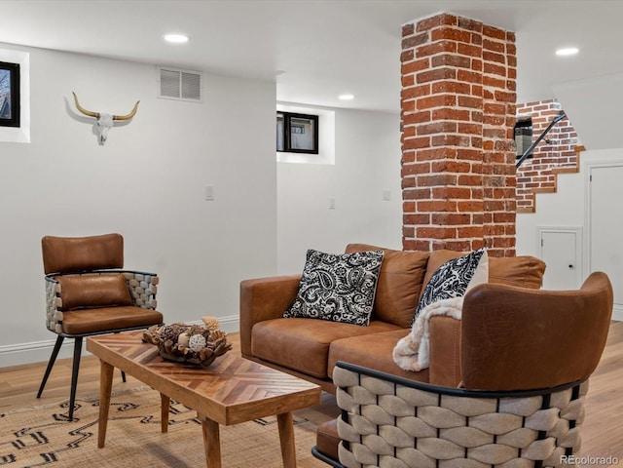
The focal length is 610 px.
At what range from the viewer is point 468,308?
133 centimetres

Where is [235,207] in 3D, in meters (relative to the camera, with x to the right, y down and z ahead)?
(-0.67, -0.23, 5.29)

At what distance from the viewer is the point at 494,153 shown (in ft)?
13.0

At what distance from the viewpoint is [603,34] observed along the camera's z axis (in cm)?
403

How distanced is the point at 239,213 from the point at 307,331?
2419 millimetres

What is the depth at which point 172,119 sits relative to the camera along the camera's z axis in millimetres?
4930

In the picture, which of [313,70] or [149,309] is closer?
[149,309]

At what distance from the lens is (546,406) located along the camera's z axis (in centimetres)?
138

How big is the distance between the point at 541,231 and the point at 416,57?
342 cm

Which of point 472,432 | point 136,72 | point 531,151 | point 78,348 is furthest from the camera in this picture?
point 531,151

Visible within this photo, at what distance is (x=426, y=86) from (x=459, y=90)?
20cm

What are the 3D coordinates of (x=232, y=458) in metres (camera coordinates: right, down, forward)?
(-0.34, 0.96, 2.60)

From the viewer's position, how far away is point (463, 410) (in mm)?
1379

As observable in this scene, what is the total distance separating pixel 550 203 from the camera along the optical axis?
251 inches

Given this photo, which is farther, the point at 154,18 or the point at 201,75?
the point at 201,75

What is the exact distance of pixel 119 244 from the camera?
3957 mm

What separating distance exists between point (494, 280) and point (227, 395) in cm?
134

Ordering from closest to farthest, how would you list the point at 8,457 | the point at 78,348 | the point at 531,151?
the point at 8,457 → the point at 78,348 → the point at 531,151

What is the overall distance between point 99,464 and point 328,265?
1.57m

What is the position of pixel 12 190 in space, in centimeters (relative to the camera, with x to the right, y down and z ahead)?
(-208, -30, 420)

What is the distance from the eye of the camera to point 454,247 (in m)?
3.69

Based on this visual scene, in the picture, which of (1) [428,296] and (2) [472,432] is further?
(1) [428,296]

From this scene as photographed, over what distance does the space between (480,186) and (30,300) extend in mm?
3192
